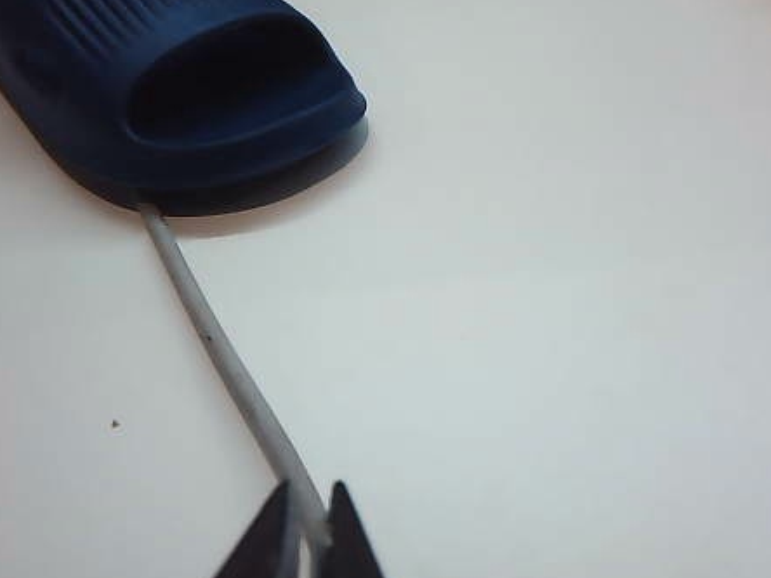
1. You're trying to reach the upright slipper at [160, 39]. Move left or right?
left
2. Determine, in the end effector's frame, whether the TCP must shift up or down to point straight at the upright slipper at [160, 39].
Down
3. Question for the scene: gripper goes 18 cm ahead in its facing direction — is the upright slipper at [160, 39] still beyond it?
Yes
